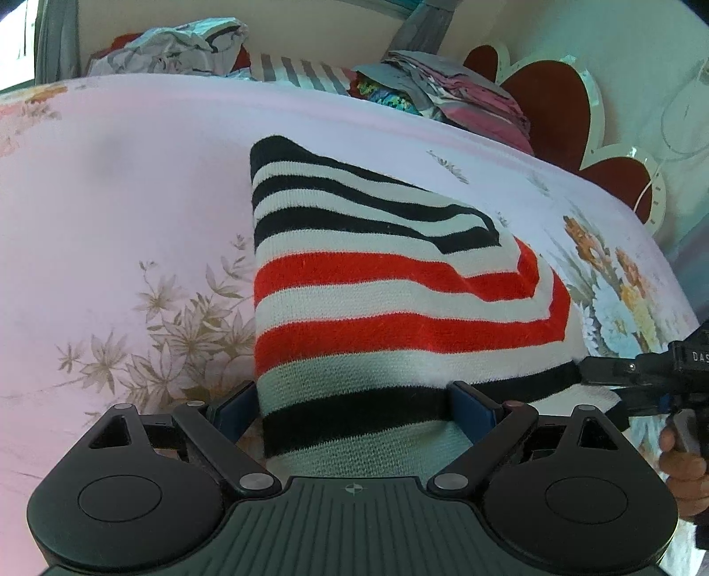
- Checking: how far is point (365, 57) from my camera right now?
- Looks like 1.390m.
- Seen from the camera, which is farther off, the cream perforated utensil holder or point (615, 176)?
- I don't see any cream perforated utensil holder in this image.
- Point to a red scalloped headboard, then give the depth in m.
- (553, 106), 1.041m
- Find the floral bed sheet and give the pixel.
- (111, 200)
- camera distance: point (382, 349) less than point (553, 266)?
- yes
